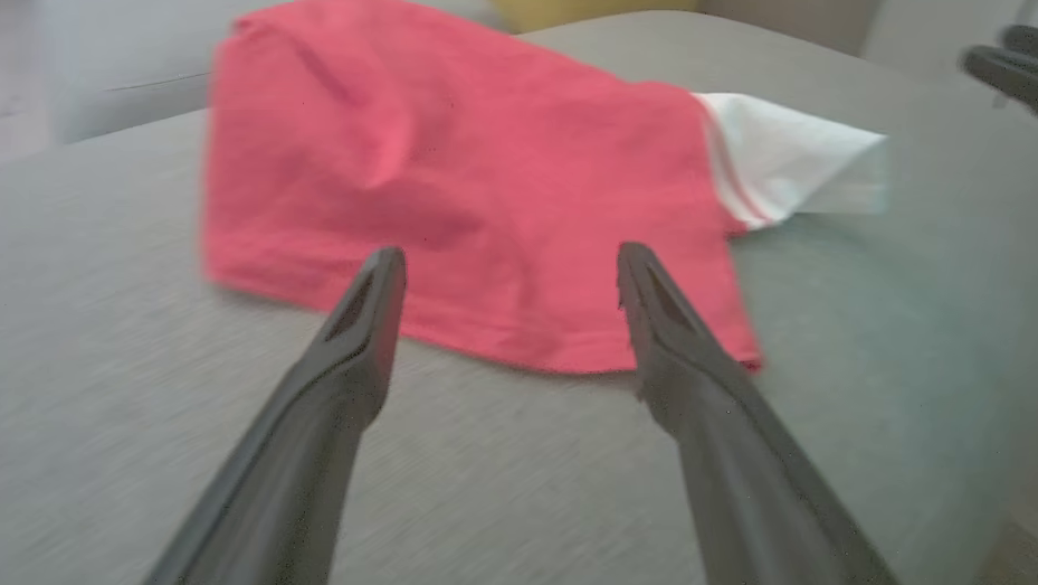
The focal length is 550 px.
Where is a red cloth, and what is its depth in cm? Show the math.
Position in the image: (416, 132)
Edge pixels: (210, 113), (730, 261)
Size in the image = √((730 - 210)² + (261 - 113)²) = 541 px
Real size ≈ 24.0 cm
Distance from the camera = focal length × real size / size in the image = 550 × 24.0 / 541 = 24.4 cm
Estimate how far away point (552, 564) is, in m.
0.174
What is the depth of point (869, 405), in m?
0.234
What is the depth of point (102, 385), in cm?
20.3
